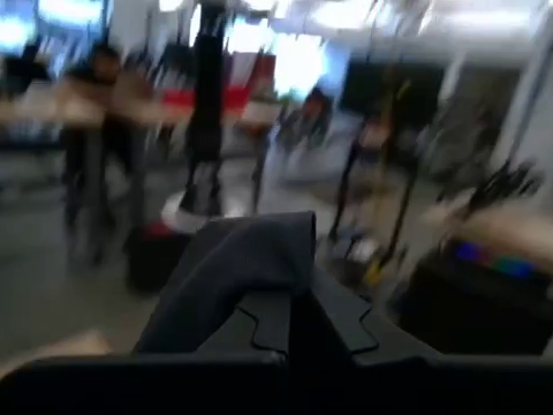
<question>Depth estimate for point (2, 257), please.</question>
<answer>Point (2, 257) sits 207 cm from the camera.</answer>
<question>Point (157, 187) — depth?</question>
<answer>The distance between the lens and point (157, 187) is 230 cm.</answer>
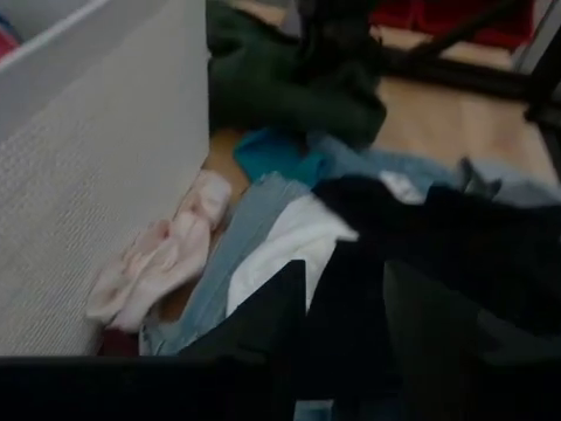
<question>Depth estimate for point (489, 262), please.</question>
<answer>Point (489, 262) sits 23 cm from the camera.</answer>
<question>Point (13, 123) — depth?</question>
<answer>The distance between the lens and point (13, 123) is 17 cm.</answer>
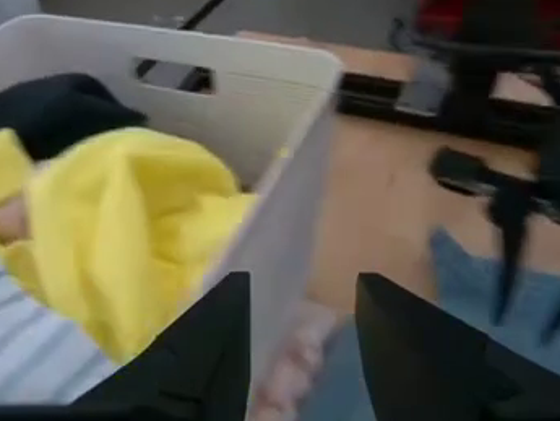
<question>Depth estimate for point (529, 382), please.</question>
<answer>Point (529, 382) sits 6 cm from the camera.</answer>
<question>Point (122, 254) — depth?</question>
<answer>The distance between the lens and point (122, 254) is 30 cm.</answer>
